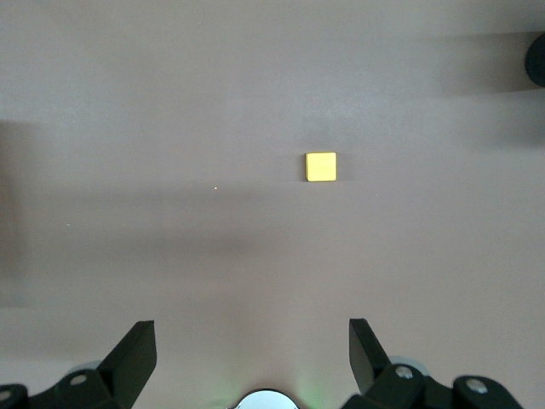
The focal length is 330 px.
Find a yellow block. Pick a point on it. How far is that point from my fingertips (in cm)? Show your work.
Where the fingertips would meet: at (252, 325), depth ≈ 16.4 cm
Yellow block: at (320, 167), depth ≈ 58.3 cm
Ahead = object depth − fingertip depth = 58.3 − 16.4 = 41.9 cm
Right of the fingertips ≈ 9.2 cm
Down from the fingertips ≈ -12.8 cm
Distance = √(ahead² + right² + down²) = √(41.9² + 9.2² + (-12.8)²) = 44.8 cm
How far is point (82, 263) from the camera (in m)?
0.686
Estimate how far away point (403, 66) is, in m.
0.588
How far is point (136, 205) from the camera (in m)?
0.658
